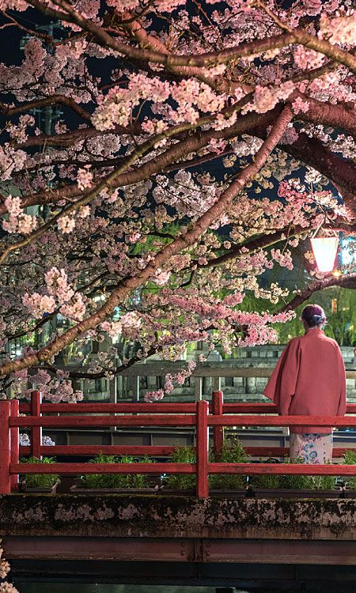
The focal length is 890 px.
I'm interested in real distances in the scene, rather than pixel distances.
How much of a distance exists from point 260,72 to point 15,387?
7831mm

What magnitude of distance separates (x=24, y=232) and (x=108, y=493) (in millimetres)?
3097

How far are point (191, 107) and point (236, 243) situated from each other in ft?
20.1

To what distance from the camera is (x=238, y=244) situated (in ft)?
40.0

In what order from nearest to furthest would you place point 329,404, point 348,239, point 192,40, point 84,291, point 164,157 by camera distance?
1. point 164,157
2. point 329,404
3. point 192,40
4. point 84,291
5. point 348,239

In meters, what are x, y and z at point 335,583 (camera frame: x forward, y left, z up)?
(8.18, -1.45, -2.66)

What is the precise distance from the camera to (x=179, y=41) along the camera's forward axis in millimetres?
11109

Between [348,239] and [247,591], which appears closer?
[247,591]

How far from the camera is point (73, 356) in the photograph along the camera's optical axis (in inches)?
1025

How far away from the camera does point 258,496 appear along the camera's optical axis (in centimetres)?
818

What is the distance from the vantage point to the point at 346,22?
6.10 m

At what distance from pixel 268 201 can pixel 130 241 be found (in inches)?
83.4

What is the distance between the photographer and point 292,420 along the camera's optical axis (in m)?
7.84

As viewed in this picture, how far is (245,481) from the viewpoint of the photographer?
867cm

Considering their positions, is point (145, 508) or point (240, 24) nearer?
point (145, 508)

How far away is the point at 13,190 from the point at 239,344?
16.7 meters

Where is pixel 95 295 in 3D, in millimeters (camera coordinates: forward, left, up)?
(13844, 1292, 19)

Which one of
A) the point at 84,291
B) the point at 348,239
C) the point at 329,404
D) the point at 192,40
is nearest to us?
the point at 329,404

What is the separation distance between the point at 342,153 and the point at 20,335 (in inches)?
203

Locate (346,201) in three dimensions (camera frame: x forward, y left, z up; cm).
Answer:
(877, -167, 94)

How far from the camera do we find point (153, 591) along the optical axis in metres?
9.87

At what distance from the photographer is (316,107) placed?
7934 millimetres

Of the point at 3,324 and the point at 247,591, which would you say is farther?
the point at 3,324
